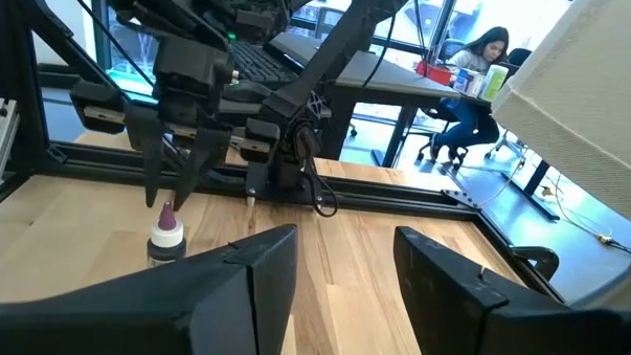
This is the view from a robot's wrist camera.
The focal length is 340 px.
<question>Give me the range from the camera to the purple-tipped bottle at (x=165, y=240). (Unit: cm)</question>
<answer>About 30.1 centimetres</answer>
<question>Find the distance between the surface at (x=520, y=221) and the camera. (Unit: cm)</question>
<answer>About 256.3 centimetres</answer>
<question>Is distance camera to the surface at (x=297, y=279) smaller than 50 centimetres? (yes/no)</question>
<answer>Yes</answer>
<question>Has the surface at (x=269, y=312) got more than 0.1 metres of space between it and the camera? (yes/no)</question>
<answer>No</answer>
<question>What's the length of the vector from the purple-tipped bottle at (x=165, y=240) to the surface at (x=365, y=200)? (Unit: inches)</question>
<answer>About 14.2 inches</answer>
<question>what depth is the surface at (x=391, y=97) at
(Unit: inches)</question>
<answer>About 35.0 inches</answer>
